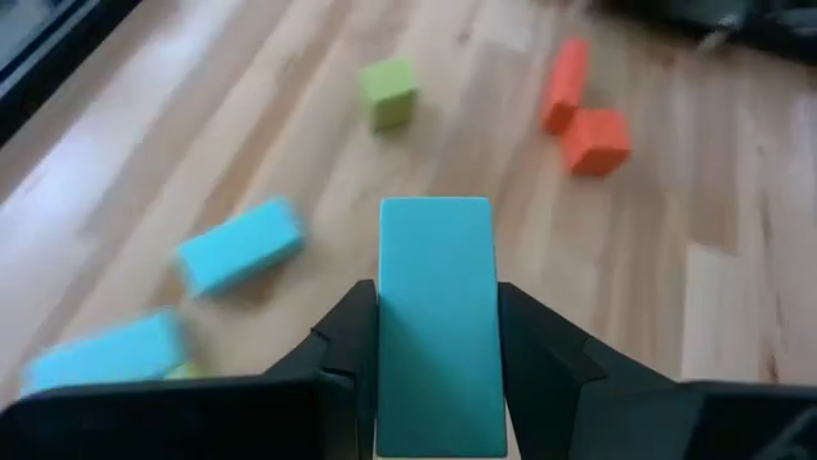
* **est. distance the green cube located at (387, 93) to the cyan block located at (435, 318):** 18.7cm
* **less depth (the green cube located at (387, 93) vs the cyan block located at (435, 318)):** The cyan block
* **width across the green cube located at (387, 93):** 3.2cm
